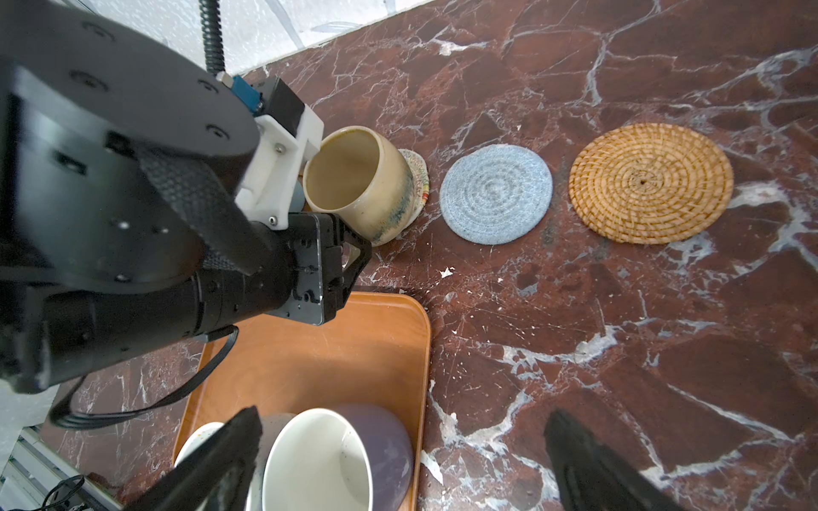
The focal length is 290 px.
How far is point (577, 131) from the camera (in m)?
0.280
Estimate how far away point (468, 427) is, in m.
0.240
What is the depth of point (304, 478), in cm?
22.6
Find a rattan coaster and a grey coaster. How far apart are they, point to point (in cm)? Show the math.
Rattan coaster: at (651, 183), depth ≈ 23.7 cm
Grey coaster: at (495, 195), depth ≈ 28.7 cm
Difference in the image plane ≈ 11.1 cm
Depth difference = 28.7 − 23.7 = 5.0 cm
Total distance = √(difference in the image plane² + depth difference²) = √(11.1² + 5.0²) = 12.2 cm
